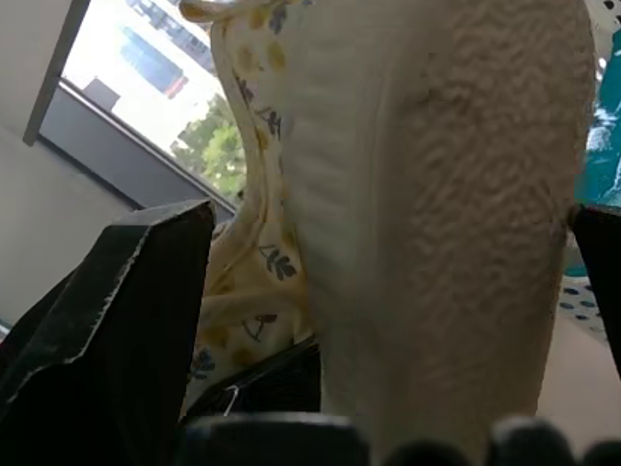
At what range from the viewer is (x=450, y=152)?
0.08 metres

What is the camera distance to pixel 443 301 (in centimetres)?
8.6

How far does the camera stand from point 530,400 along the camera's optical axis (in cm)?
9.6

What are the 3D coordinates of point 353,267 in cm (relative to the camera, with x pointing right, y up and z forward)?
(0.6, -0.5, 8.6)

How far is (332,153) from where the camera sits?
0.08 m

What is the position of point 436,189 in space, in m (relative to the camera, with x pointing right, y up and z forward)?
(0.017, 0.006, 0.081)

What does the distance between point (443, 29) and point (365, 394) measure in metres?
0.06

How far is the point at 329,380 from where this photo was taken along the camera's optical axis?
10.2cm

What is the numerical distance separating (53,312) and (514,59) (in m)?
0.06

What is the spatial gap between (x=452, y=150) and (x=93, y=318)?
49 mm

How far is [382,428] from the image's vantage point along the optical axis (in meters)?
0.09

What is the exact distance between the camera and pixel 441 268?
0.276ft

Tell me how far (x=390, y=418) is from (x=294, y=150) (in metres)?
0.04

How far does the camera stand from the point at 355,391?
95 mm

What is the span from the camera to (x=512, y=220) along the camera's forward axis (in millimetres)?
87

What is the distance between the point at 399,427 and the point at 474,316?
0.81 inches

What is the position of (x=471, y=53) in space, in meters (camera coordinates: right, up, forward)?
(0.020, 0.023, 0.074)
